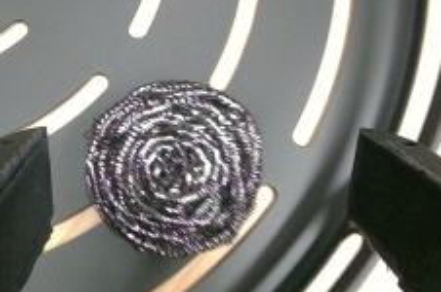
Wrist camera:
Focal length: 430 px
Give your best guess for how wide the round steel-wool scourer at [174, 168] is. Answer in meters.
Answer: Just about 0.055 meters.
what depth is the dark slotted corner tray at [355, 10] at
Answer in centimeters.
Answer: Approximately 18.4 centimeters.
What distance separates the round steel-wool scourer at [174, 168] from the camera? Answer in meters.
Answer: Close to 0.129 meters.
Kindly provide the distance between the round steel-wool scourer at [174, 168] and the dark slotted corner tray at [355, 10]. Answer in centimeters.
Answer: About 11.6 centimeters.
